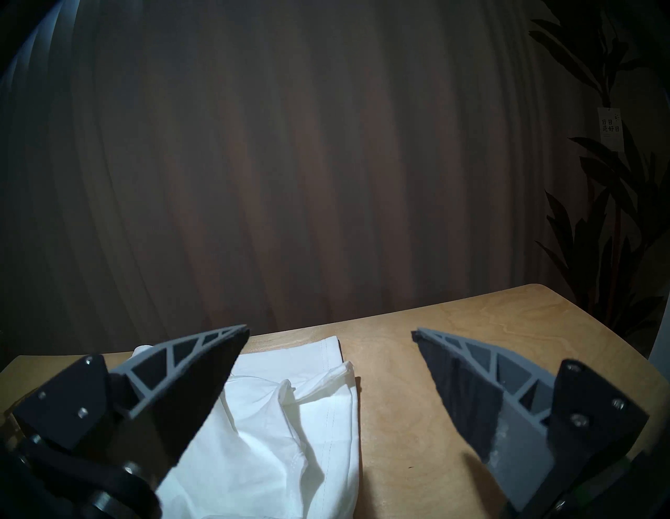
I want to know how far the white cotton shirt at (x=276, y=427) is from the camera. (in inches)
About 7.7 inches.
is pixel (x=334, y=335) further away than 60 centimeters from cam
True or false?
false
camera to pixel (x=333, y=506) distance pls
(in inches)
Somewhere near 6.1 inches.
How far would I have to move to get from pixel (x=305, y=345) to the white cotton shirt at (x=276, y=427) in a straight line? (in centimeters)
Around 15.6 centimeters.
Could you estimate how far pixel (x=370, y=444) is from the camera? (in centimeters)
Maybe 20.4 centimeters.
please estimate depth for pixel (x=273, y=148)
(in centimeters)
About 76.8 centimeters from the camera.
